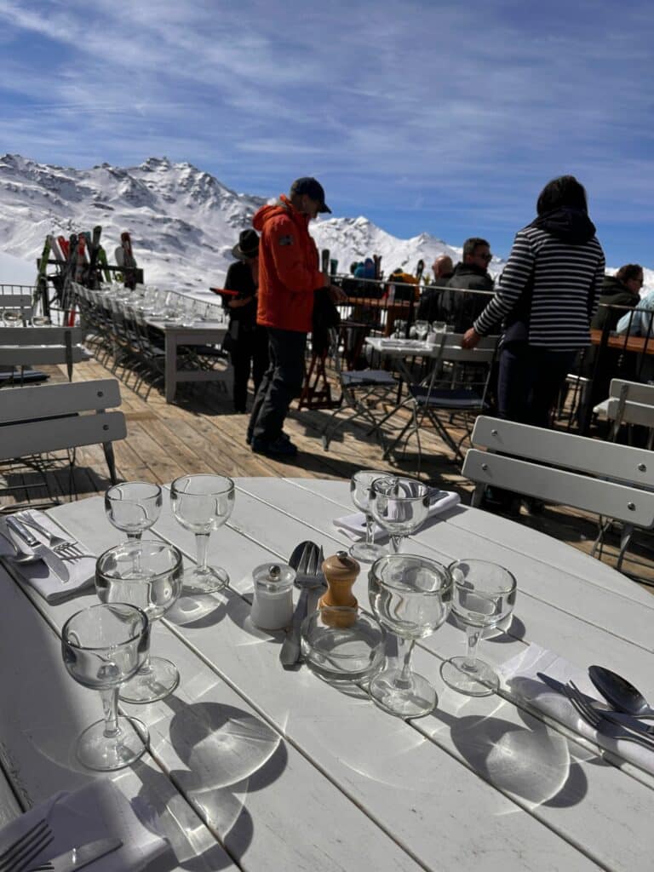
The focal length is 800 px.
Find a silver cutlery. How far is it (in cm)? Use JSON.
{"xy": [306, 586], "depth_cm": 84.3}
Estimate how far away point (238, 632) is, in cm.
77.6
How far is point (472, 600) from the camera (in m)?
0.71
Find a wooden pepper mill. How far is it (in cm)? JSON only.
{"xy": [340, 588], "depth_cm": 77.4}
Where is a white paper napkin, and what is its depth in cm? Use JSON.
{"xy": [359, 518], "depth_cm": 105.5}
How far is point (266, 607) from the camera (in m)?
0.78
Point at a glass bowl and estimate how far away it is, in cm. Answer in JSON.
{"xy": [341, 644], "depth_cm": 74.5}
